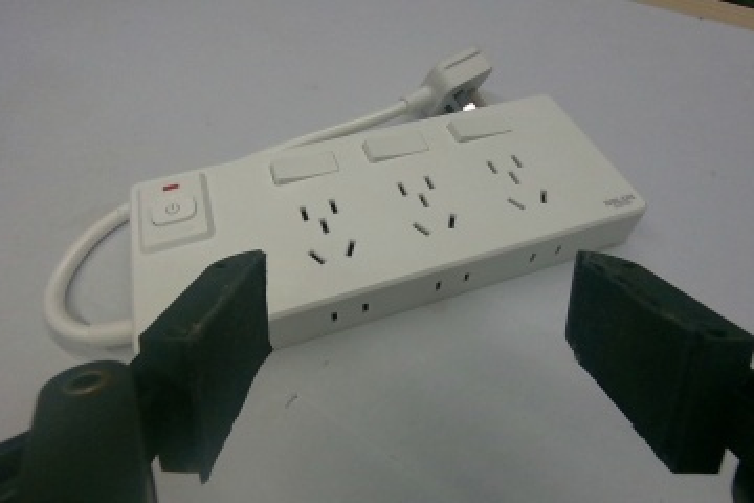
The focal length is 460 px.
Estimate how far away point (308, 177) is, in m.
0.204
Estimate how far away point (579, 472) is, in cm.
15.6
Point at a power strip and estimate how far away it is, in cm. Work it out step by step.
Position in the image: (396, 214)
Edges: (133, 284), (611, 164)
Apparent size = sqrt((611 - 133)^2 + (284 - 164)^2) = 493 px
True size: about 21.1 cm
Distance from the camera = focal length * true size / apparent size = 460 * 21.1 / 493 = 19.7 cm
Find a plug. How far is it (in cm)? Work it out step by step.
Position in the image: (455, 78)
Edges: (421, 99), (491, 67)
Apparent size = sqrt((491 - 421)^2 + (99 - 67)^2) = 77 px
True size: about 4.2 cm
Distance from the camera = focal length * true size / apparent size = 460 * 4.2 / 77 = 25.1 cm
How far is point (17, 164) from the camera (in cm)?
24.4
